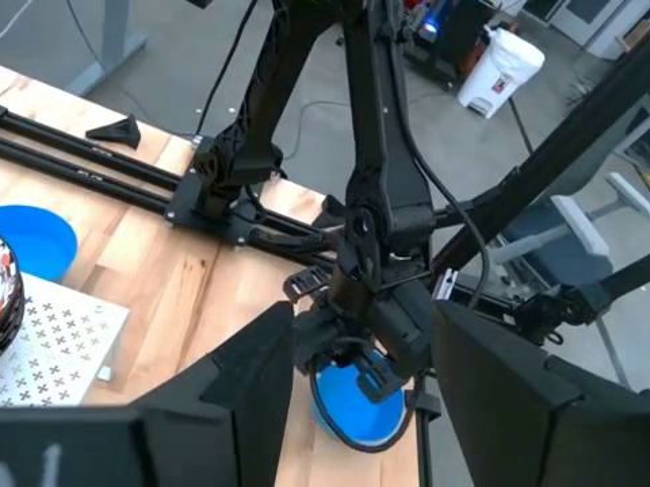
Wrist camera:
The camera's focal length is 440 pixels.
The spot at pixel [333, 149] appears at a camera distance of 2616 millimeters.
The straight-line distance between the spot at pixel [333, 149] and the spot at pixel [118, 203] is 2071 millimeters.
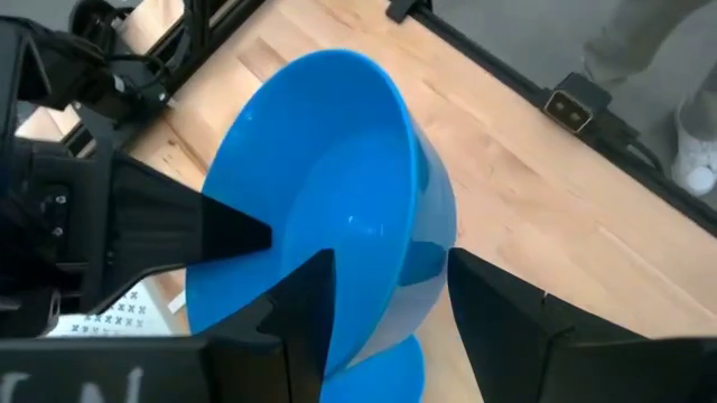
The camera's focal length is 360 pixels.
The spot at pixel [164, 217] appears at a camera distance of 146 millimeters.
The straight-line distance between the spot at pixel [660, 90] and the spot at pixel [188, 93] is 1342 millimeters.
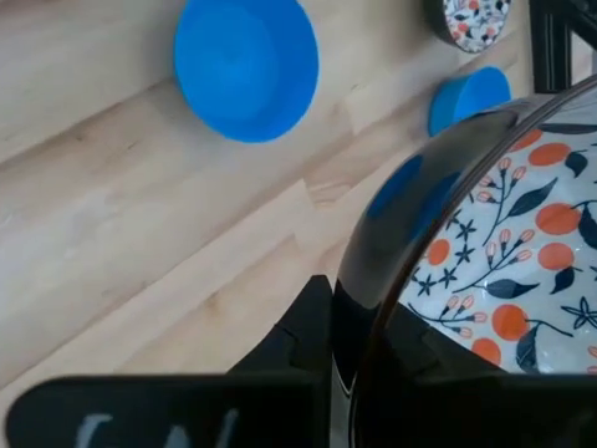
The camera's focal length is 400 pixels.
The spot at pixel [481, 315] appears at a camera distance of 142 millimeters.
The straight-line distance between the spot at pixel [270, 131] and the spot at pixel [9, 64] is 180 millimeters.
